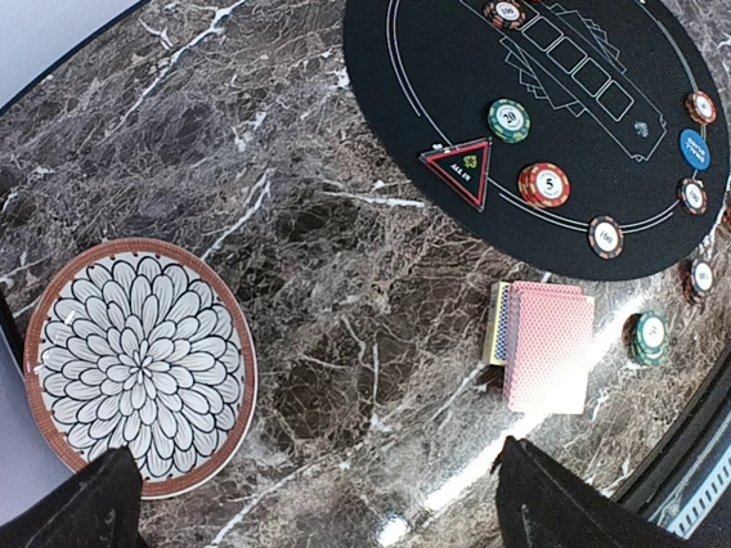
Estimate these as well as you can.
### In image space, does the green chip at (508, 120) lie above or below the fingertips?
Above

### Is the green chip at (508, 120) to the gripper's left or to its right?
Right

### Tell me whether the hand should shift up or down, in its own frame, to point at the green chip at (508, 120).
Up

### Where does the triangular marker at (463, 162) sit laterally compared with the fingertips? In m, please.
Right: 0.131 m

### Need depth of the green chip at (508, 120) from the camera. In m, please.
0.363 m

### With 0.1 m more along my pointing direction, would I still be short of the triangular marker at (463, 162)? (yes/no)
Yes

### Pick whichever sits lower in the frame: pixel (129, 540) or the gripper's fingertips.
Pixel (129, 540)

